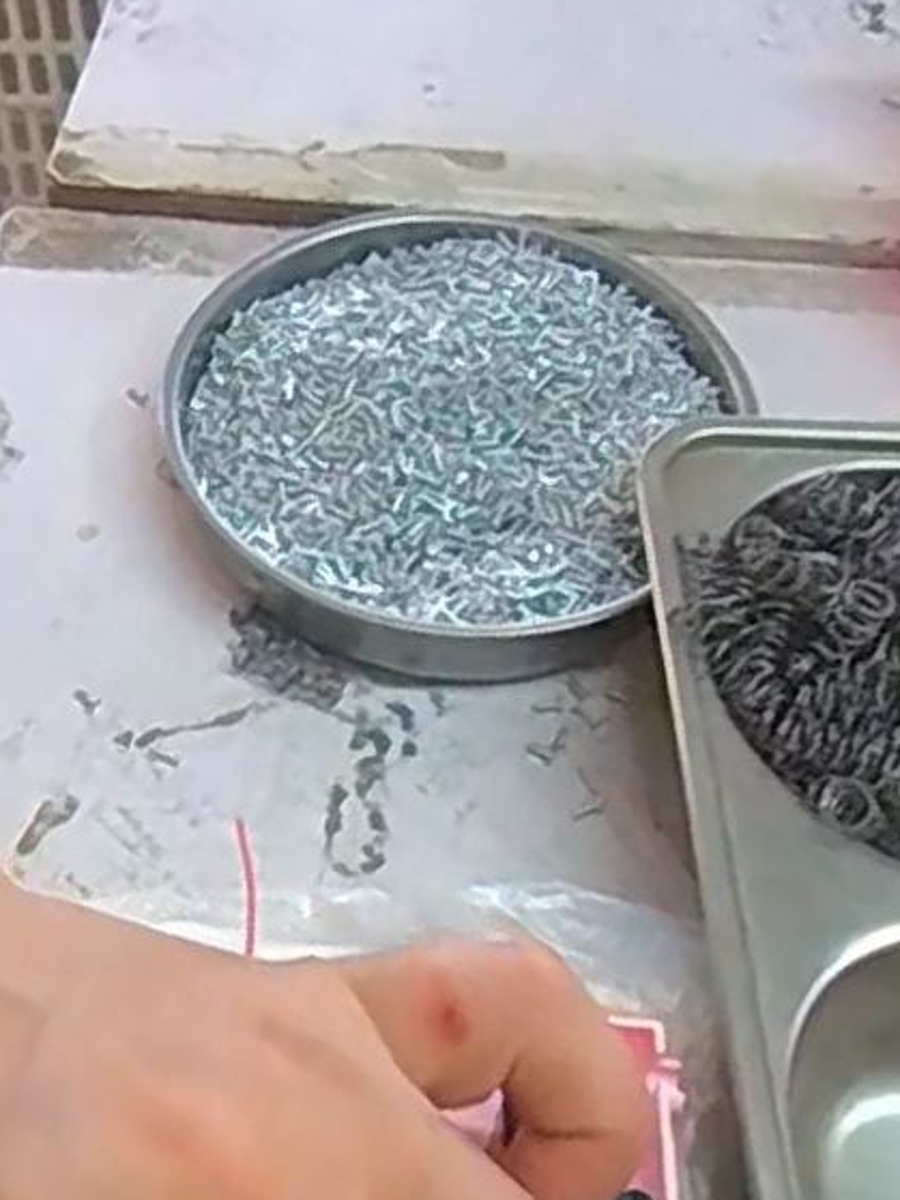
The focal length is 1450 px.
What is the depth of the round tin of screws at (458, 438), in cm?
35.2
